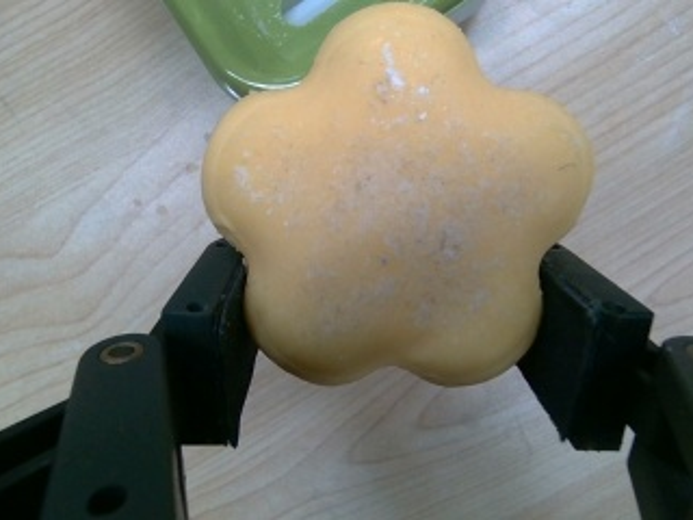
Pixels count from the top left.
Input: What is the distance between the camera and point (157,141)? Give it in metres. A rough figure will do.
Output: 0.15
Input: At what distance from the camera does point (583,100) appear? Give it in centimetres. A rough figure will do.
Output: 15
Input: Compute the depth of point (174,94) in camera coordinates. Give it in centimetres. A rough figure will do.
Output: 15
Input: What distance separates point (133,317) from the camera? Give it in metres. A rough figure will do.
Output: 0.16
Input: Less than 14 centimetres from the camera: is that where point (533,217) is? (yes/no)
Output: yes
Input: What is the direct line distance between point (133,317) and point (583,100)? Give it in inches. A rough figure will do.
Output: 7
